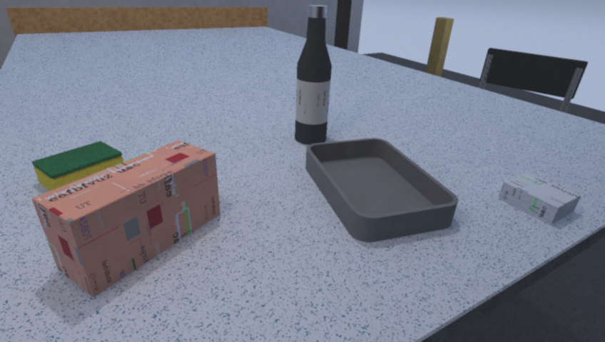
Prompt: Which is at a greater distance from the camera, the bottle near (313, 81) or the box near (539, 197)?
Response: bottle

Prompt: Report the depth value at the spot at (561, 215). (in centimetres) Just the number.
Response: 47.6

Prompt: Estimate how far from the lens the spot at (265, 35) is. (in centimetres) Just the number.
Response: 183.7

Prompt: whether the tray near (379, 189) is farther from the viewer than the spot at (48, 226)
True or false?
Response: True.

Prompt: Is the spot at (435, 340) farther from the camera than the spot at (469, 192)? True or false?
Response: False.

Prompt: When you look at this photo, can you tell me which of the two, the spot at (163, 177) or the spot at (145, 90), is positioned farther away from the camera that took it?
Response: spot at (145, 90)

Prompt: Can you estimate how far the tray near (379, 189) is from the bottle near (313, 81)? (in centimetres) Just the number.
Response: 21.6

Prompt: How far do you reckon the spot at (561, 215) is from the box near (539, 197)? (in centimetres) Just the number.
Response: 3.8

